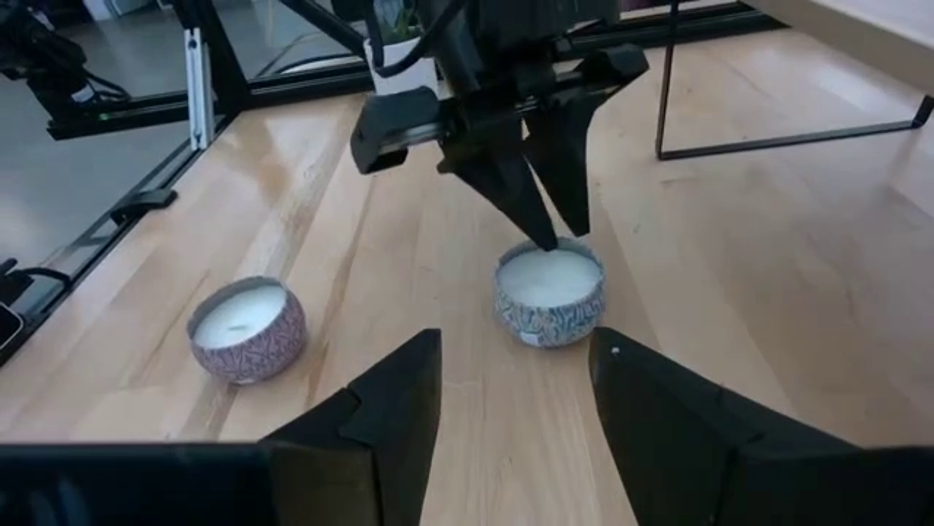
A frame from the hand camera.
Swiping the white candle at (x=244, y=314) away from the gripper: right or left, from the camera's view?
Left.
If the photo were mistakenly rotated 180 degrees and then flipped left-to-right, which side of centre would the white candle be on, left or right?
Left.
